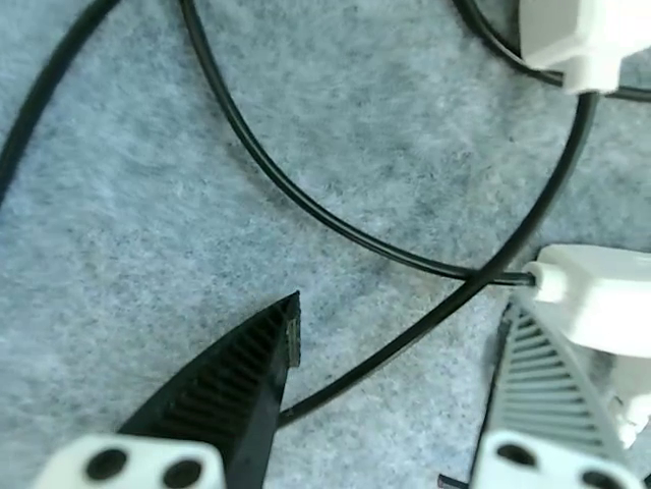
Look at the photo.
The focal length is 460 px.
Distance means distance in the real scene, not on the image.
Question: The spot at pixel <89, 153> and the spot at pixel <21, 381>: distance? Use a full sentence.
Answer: Measured in 3D, the distance from the spot at pixel <89, 153> to the spot at pixel <21, 381> is 6.5 centimetres.

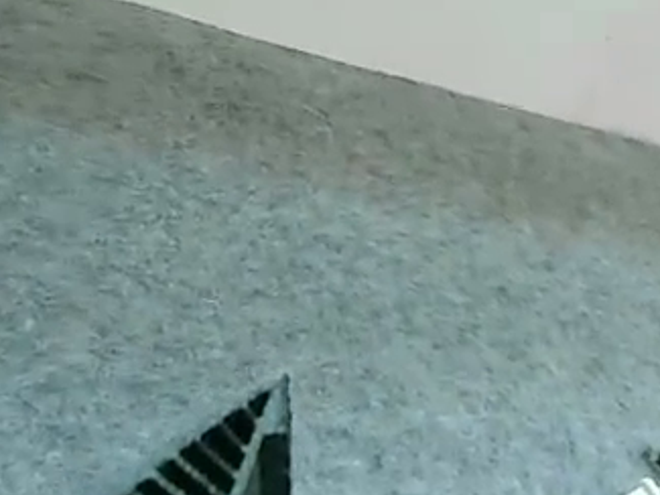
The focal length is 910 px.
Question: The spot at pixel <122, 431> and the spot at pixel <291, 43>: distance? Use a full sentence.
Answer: Measured in 3D, the distance from the spot at pixel <122, 431> to the spot at pixel <291, 43> is 26.9 centimetres.

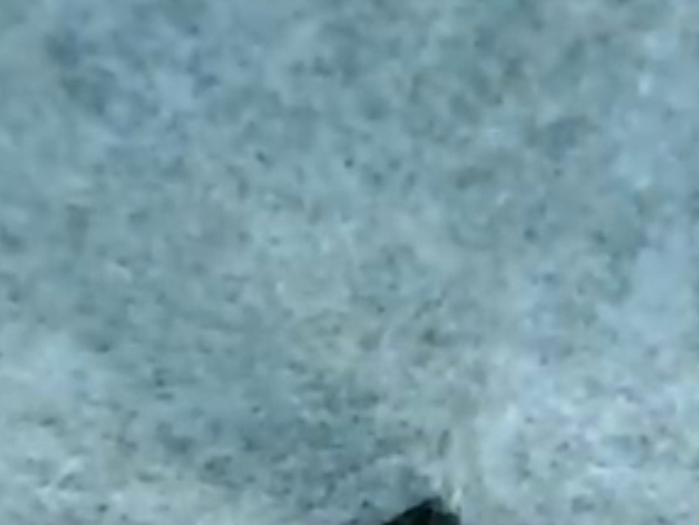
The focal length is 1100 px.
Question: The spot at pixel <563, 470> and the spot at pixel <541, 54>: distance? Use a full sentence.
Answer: Measured in 3D, the distance from the spot at pixel <563, 470> to the spot at pixel <541, 54> is 4.3 centimetres.

